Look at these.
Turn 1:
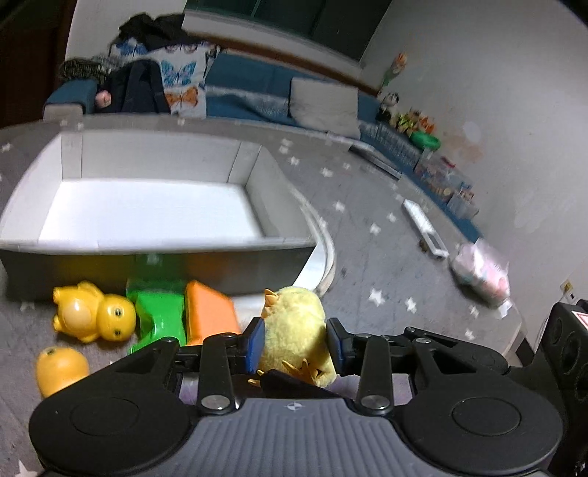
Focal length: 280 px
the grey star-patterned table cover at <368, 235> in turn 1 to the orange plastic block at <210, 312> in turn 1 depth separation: 23 centimeters
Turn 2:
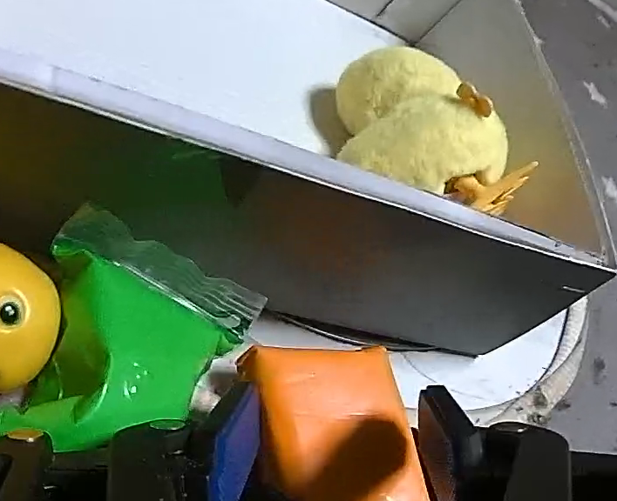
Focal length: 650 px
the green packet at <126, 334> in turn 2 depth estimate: 14 centimeters
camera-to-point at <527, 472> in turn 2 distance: 9 centimeters
